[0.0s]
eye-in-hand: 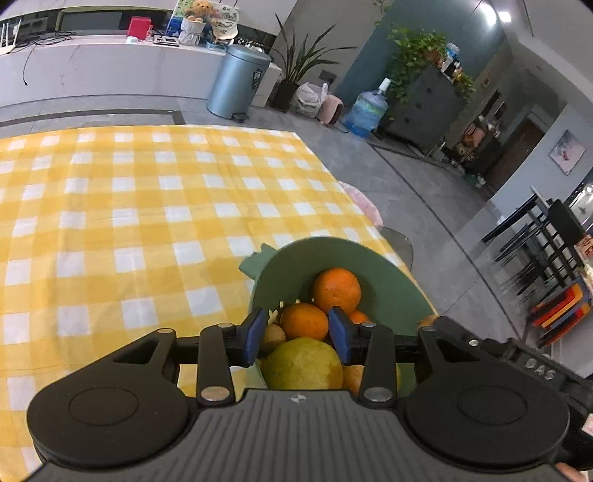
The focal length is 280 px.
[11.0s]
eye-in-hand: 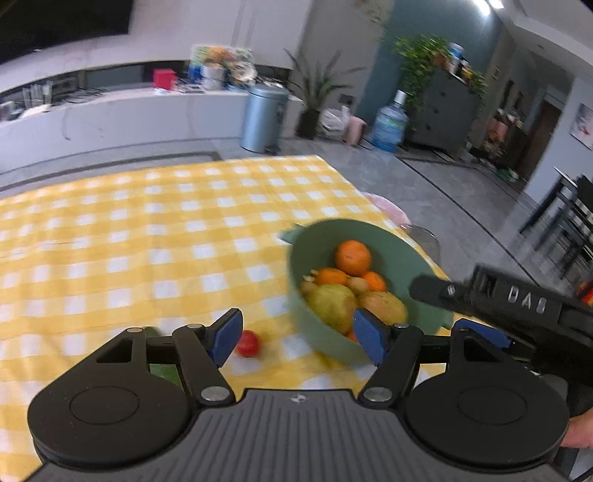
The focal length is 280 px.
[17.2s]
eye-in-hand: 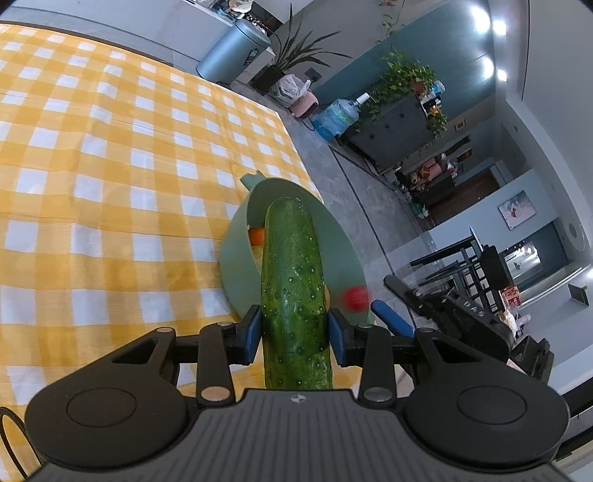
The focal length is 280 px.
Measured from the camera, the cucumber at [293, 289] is 0.135 metres away.
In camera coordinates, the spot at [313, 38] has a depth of 1.666 metres.
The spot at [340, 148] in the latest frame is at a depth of 2.643 metres.
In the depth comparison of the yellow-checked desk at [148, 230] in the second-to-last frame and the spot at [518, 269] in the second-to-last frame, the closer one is the yellow-checked desk at [148, 230] in the second-to-last frame.
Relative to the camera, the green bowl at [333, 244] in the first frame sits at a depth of 0.251 metres.
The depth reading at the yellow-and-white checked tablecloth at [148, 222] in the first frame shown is 0.261 metres.
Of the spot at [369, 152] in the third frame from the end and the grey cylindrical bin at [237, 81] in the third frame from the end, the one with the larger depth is the spot at [369, 152] in the third frame from the end.
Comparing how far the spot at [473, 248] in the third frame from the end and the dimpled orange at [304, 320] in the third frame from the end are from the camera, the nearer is the dimpled orange at [304, 320] in the third frame from the end.
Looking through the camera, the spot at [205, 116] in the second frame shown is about 1.468 metres away.
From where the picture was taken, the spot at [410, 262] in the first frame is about 0.728 metres away.
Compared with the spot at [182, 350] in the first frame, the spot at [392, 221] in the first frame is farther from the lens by 1.378 metres.
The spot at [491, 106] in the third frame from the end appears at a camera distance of 3.476 metres.
